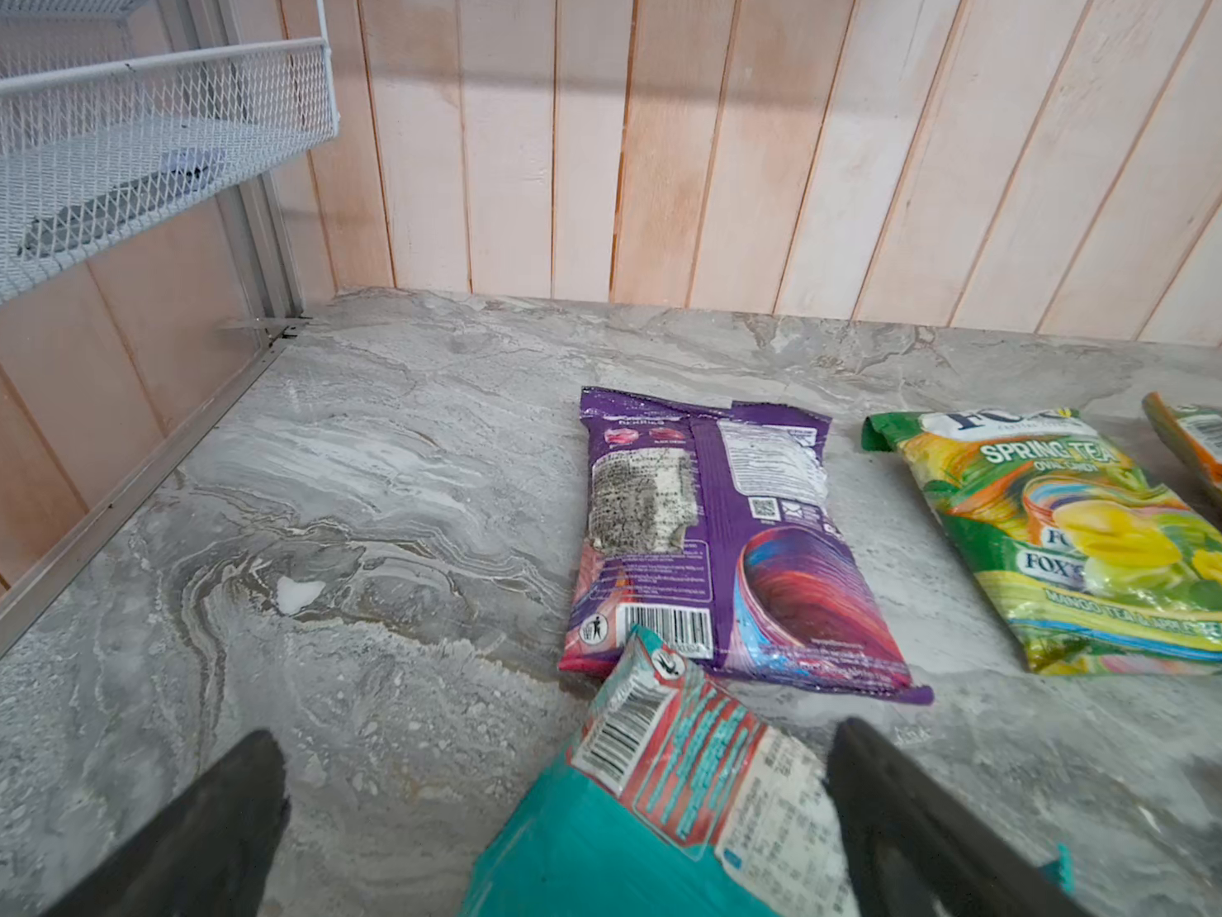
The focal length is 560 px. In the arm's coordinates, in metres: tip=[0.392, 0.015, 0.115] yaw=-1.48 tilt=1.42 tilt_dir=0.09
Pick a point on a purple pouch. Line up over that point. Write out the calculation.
Purple pouch: at (716, 557)
Where the gripper would land: (551, 912)
Gap right in the image ≈ 0.066 m
Gap up in the image ≈ 0.109 m
Image right, in the arm's axes = (cos(yaw), sin(yaw)) = (cos(-1.48), sin(-1.48)) = (0.091, -0.996)
Image up, in the arm's axes = (-sin(yaw), cos(yaw)) = (0.996, 0.091)
Move = gap right × image right + gap up × image up = 0.066 × (0.091, -0.996) + 0.109 × (0.996, 0.091) = (0.115, -0.056) m
Goal = tip + move = (0.392, 0.015) + (0.115, -0.056) = (0.507, -0.041) m
Length of the move = √(0.115² + (-0.056)²) = 0.128 m
Already lined up (within 0.02 m)? 0.128 ≥ 0.02, so no
